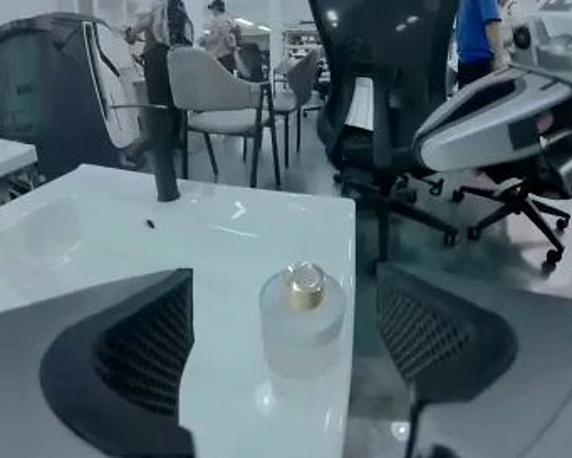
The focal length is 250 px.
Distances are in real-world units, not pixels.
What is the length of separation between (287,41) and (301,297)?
20.769ft

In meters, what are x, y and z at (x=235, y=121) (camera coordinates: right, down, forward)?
(-0.251, -0.513, 1.139)

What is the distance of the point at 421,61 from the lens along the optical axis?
1.746ft

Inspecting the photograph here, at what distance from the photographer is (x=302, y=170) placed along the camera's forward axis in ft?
6.04

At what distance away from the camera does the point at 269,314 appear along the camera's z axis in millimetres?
201

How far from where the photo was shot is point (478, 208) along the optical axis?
1215 millimetres

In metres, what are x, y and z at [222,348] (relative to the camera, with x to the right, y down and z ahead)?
(-0.071, 0.139, 0.293)

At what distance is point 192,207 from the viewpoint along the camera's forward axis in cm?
45.8

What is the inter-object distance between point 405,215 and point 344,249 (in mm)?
822

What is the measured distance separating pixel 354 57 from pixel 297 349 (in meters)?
0.78

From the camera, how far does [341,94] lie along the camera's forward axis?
2.564 feet

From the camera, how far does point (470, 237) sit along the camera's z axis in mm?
1058

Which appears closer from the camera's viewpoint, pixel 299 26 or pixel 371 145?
pixel 371 145

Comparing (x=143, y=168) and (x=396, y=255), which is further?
(x=143, y=168)

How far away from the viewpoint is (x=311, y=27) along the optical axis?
4471 millimetres

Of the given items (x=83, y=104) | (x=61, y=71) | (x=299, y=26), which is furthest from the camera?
(x=299, y=26)

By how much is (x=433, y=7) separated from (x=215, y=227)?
712 mm

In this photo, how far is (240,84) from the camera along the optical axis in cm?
92.5

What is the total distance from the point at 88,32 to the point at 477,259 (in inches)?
85.36

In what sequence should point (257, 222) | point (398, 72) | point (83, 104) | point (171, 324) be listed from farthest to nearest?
point (83, 104) > point (398, 72) > point (257, 222) > point (171, 324)

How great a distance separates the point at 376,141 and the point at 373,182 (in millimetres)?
170

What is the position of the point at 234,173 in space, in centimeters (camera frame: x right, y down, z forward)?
(-36.9, -37.8, 173.6)

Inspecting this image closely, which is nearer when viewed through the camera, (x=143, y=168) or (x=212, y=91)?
(x=212, y=91)
